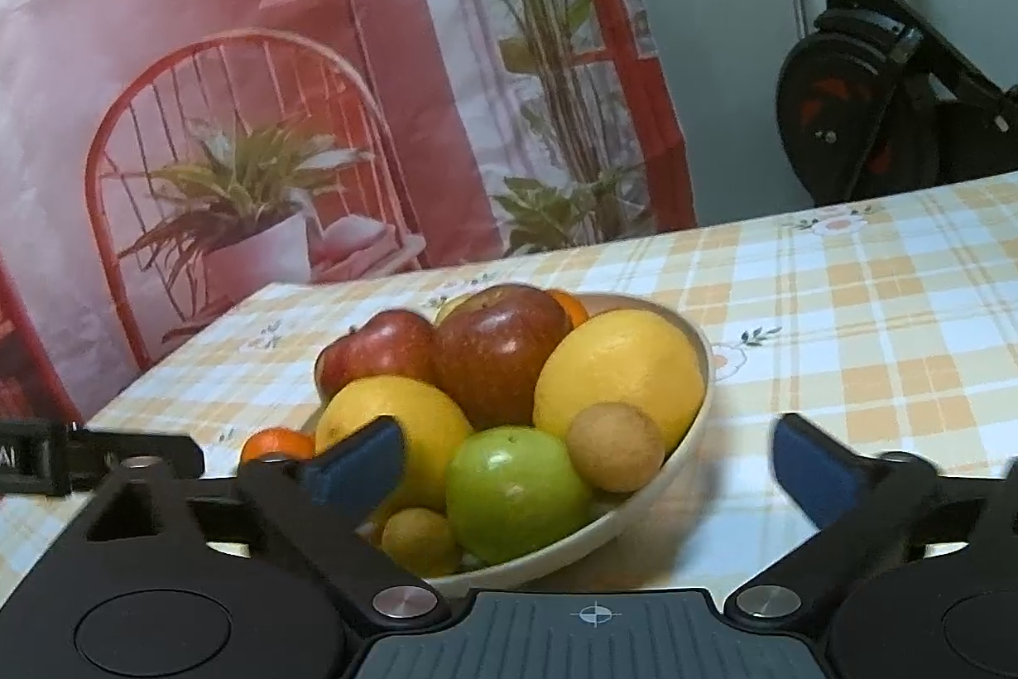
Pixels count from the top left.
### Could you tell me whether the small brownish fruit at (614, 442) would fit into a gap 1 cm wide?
No

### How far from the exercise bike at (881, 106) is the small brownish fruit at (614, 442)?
About 117.0 cm

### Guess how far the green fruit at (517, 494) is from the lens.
About 17.6 cm

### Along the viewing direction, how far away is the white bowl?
About 16.3 cm

